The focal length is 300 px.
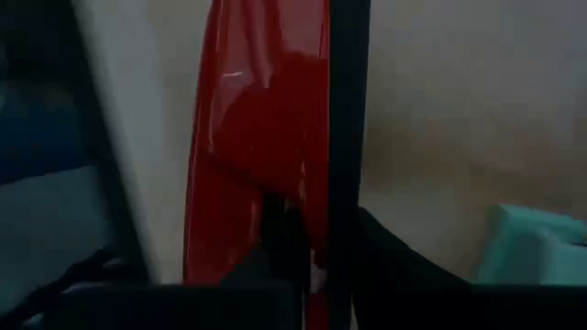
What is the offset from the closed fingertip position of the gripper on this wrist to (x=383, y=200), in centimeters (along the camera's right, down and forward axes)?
(3.0, -0.3, 2.7)

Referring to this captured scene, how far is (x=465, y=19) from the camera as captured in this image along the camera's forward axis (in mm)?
113

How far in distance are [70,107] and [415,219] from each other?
0.161 m

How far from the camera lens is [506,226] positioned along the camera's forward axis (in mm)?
117

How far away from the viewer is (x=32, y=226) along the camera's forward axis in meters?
0.142

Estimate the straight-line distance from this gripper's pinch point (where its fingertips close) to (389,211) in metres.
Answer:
0.043

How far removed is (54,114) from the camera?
0.129 m

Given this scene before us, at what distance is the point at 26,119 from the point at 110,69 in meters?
0.048

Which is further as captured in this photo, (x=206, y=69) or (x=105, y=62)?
(x=105, y=62)

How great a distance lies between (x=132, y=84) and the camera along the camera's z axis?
0.122 metres

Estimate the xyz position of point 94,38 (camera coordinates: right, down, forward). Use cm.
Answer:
(-8.1, -5.2, 11.8)

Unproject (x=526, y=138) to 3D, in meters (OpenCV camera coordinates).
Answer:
(0.095, -0.011, 0.122)

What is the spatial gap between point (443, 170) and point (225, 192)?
94mm

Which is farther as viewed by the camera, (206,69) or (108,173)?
(108,173)

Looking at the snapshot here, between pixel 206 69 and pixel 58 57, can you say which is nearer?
pixel 206 69

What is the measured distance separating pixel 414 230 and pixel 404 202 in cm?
1.5

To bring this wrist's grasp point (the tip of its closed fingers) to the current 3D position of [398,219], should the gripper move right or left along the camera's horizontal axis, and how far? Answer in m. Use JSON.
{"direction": "right", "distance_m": 0.037}

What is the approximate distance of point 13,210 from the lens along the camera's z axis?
0.139 meters

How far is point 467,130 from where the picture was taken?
0.124 m

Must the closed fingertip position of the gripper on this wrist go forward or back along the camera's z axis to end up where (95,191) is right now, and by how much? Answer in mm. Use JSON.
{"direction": "forward", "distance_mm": 27}

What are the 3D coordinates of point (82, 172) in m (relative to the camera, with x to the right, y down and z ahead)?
(-0.098, 0.003, 0.135)

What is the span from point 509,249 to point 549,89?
65 millimetres

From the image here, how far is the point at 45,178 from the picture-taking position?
137mm

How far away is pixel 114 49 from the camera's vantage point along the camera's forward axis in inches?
4.67

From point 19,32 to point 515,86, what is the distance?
0.201 meters
